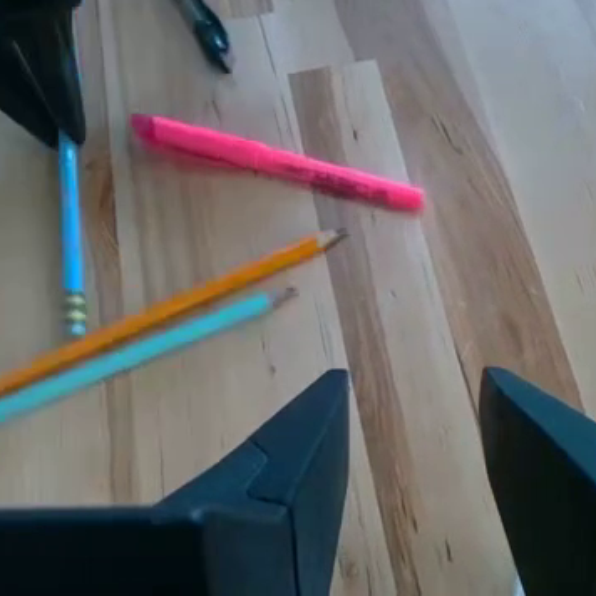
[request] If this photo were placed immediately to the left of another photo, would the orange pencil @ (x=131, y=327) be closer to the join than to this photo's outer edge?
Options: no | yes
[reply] no
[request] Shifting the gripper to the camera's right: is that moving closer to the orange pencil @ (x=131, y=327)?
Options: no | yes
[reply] no
